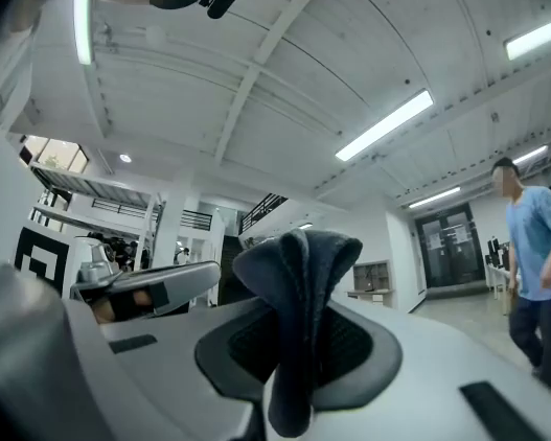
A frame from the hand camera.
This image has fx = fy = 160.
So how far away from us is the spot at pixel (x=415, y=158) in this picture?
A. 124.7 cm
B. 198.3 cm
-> B
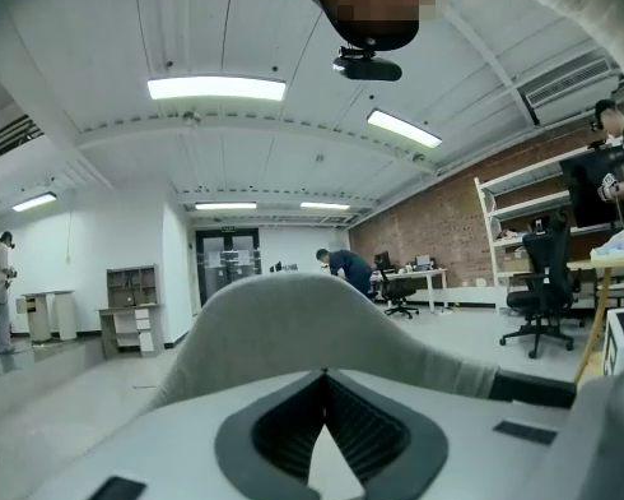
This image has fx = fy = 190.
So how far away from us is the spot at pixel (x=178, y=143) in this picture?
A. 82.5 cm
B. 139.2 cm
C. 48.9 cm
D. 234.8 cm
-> D
